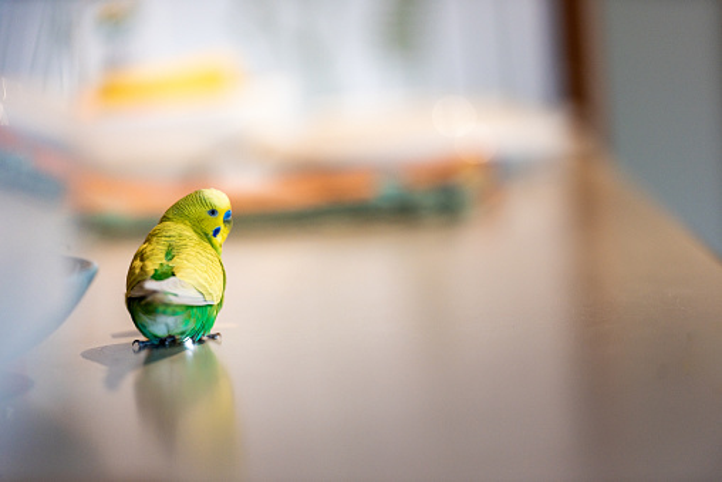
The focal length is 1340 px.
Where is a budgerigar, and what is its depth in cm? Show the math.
Pixel: (181, 270)
Edge pixels: (155, 344), (208, 189)
Apparent span = √((208 - 155)² + (344 - 189)²) = 164 px
Real span ≈ 9.5 cm
Distance = focal length × real span / apparent span = 1340 × 9.5 / 164 = 77.6 cm
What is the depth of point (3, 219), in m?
0.655
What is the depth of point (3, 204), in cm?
65.6
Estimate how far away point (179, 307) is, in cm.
75.8
